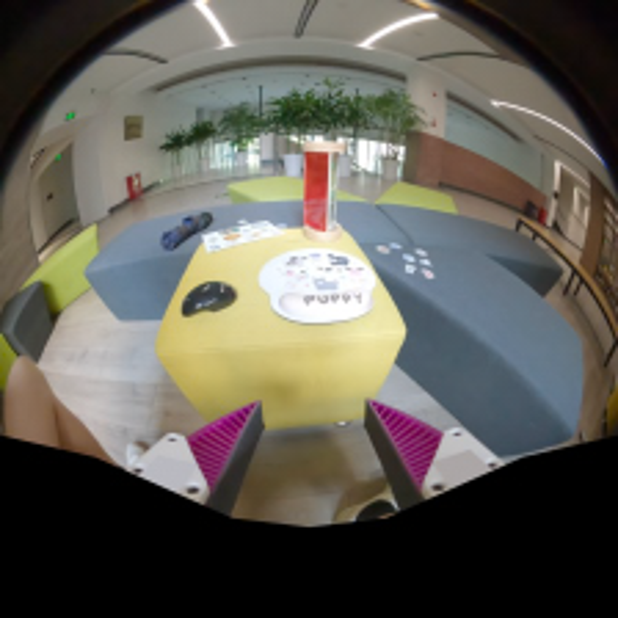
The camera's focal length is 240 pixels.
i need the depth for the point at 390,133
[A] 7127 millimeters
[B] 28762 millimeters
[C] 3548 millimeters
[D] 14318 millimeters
[C] 3548 millimeters
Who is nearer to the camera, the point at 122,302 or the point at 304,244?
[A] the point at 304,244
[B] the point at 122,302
[A] the point at 304,244
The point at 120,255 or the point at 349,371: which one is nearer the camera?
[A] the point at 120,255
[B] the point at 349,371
[B] the point at 349,371
